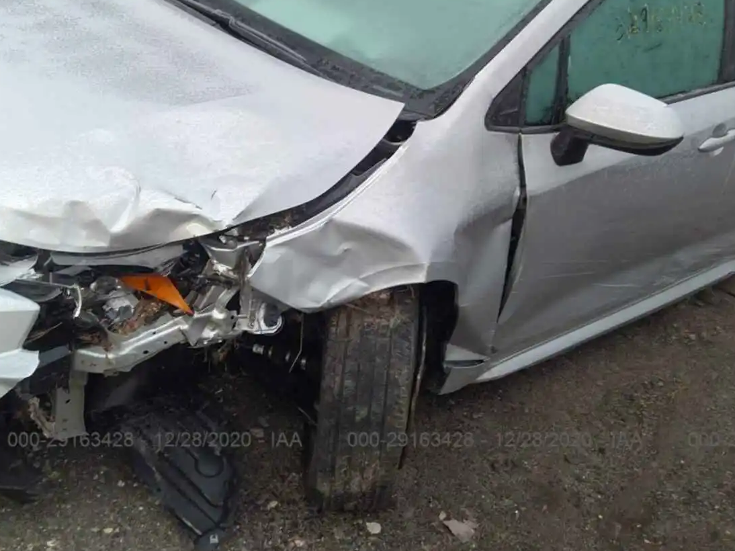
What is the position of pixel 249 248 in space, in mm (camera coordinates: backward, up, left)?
(-2254, 63, 275)

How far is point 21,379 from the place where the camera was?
6.77 ft

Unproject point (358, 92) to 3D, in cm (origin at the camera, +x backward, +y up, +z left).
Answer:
(-260, 50, 2)

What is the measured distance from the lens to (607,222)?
3004mm

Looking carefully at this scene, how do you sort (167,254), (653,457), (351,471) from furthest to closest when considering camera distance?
(653,457) > (351,471) > (167,254)

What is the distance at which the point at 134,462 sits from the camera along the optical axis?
8.81 feet

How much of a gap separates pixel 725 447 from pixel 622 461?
43 centimetres

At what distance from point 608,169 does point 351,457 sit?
3.73ft

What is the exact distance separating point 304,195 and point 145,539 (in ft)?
3.40

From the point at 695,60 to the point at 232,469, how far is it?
6.48 feet

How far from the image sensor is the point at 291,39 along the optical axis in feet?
9.28

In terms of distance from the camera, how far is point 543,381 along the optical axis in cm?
359

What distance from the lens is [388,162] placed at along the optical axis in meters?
2.43

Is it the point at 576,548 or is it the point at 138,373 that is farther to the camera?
the point at 576,548

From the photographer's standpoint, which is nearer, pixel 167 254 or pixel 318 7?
pixel 167 254

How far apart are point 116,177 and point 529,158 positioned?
3.74ft

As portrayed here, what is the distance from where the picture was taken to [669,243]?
3387 millimetres

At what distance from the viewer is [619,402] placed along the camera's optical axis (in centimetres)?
358

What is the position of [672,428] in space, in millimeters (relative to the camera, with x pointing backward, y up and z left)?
(-3520, -533, -1070)

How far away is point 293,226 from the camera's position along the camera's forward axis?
2.29 metres

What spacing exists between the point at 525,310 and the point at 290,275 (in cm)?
94

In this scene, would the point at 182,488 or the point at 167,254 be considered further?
the point at 182,488

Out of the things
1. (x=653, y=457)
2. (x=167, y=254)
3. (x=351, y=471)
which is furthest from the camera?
(x=653, y=457)
